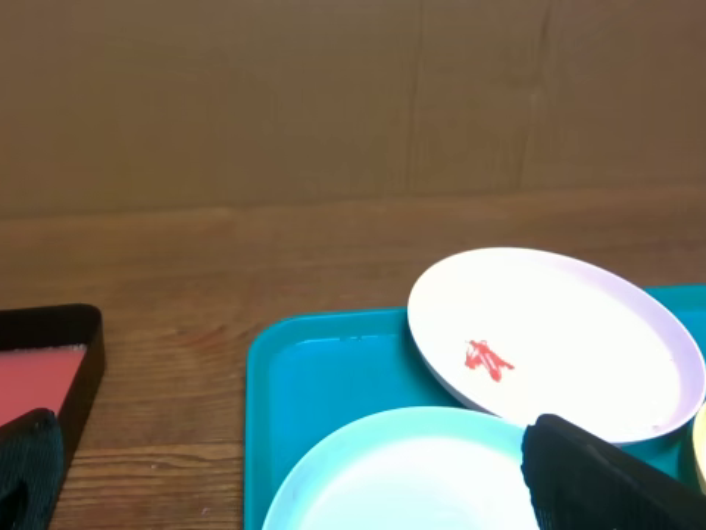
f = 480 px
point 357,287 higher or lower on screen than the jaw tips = higher
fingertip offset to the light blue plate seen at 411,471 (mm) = 66 right, 149 down and 119 forward
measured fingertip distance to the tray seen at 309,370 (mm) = 253
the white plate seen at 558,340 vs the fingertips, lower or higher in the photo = higher
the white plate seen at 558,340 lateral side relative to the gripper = right
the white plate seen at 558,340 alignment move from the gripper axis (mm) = 193 right and 130 down
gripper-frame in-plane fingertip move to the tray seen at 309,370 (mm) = 11 right and 147 down
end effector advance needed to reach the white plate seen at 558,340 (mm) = 218
